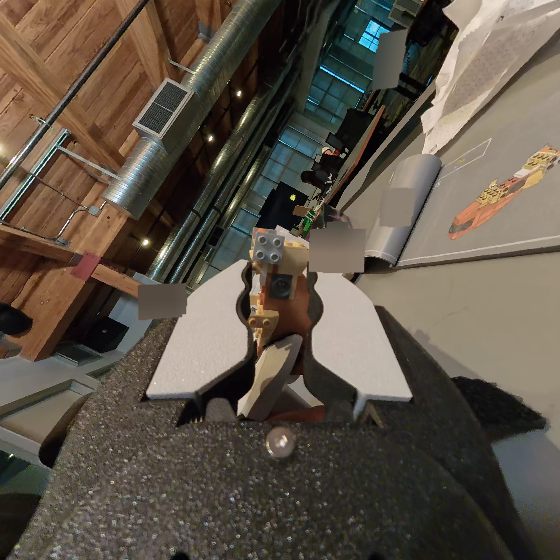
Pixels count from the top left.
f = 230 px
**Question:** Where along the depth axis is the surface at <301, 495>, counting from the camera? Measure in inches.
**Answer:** approx. 1.7 in

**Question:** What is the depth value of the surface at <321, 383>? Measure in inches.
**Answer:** approx. 2.8 in

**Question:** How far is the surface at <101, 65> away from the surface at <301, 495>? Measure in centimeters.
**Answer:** approx. 376.8 cm

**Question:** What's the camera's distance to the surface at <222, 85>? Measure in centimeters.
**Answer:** approx. 308.5 cm

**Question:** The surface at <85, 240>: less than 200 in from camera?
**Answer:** yep

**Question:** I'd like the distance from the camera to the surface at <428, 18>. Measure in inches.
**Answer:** approx. 118.2 in

